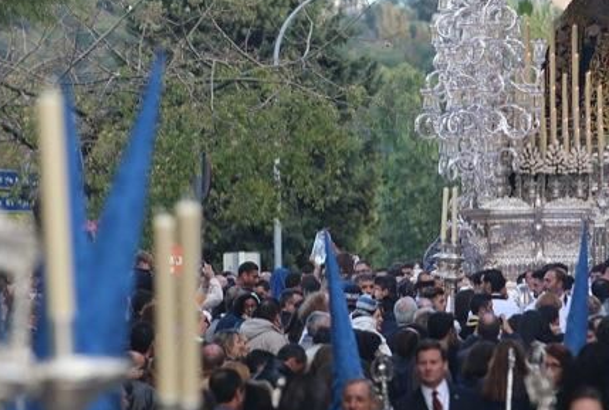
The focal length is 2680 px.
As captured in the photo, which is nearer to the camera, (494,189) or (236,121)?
(236,121)

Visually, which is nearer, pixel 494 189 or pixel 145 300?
pixel 145 300

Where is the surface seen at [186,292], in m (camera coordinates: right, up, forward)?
(-0.19, -0.14, 4.23)

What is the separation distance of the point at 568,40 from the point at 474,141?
14.6 feet

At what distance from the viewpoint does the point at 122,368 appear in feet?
14.3

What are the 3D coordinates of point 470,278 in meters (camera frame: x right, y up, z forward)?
(2.02, -0.90, 32.59)

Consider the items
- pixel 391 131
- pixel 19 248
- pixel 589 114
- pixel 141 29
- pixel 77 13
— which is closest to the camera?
pixel 19 248

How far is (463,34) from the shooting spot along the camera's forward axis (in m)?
41.4

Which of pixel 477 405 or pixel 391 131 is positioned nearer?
pixel 477 405

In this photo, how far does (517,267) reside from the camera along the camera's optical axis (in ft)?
138

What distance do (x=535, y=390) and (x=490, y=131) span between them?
3111 centimetres

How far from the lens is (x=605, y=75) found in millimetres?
44849

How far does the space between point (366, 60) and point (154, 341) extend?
47.5 m

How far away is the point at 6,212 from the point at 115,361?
15.6 m

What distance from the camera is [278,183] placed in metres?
38.6

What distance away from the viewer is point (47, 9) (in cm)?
2883

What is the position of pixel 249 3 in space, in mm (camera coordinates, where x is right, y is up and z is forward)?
(-795, 2895, 38457)

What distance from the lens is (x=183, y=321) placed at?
167 inches

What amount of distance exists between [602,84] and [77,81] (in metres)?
14.4

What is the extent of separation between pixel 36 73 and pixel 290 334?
461 inches

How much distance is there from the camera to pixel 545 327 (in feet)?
62.4

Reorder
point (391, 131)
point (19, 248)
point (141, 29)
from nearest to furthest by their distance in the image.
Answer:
point (19, 248) → point (141, 29) → point (391, 131)

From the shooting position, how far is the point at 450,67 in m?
41.1
